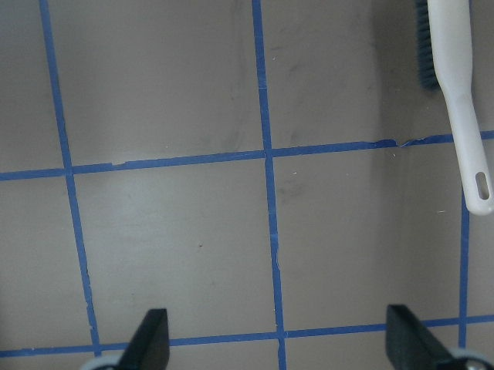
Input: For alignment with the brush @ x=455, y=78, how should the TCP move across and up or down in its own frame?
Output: right 0.199 m, up 0.149 m
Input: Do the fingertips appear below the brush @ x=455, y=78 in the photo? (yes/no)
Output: yes
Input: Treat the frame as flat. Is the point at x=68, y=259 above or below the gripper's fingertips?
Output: above
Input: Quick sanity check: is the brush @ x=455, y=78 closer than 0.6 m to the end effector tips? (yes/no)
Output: yes
